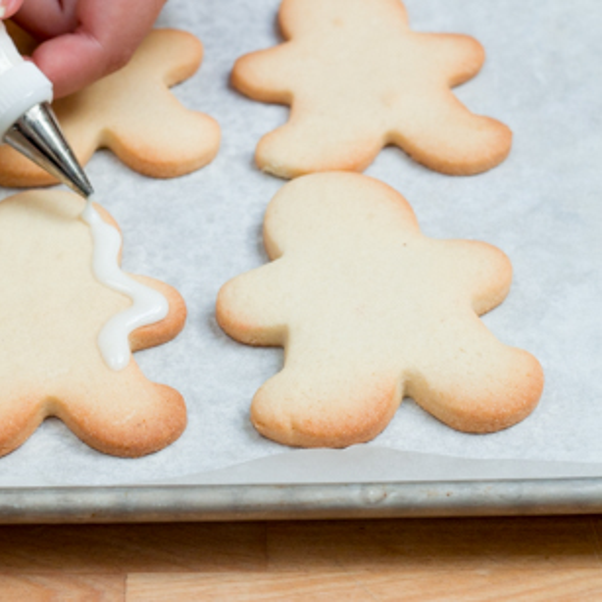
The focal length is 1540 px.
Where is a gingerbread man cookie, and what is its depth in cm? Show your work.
Position in the image: (373, 318)
Opposite edges: (267, 251), (534, 404)
Size in pixels = √((534 − 267)² + (404 − 251)²) = 308 px
Actual size ≈ 7.6 cm
Distance from the camera = focal length × actual size / size in pixels = 1540 × 7.6 / 308 = 38.0 cm
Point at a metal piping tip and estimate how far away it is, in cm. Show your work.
Position in the image: (48, 148)
Opposite edges: (22, 116), (89, 197)
Size in pixels = √((89 − 22)² + (197 − 116)²) = 105 px
Actual size ≈ 2.7 cm
Distance from the camera = focal length × actual size / size in pixels = 1540 × 2.7 / 105 = 39.6 cm
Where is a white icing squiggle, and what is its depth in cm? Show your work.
Position in the image: (124, 285)
Opposite edges: (91, 200), (128, 363)
Size in pixels = √((128 − 91)² + (363 − 200)²) = 167 px
Actual size ≈ 4.2 cm
Distance from the camera = focal length × actual size / size in pixels = 1540 × 4.2 / 167 = 38.7 cm
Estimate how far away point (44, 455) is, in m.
0.372
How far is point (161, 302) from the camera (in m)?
0.385
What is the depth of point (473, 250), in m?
0.392
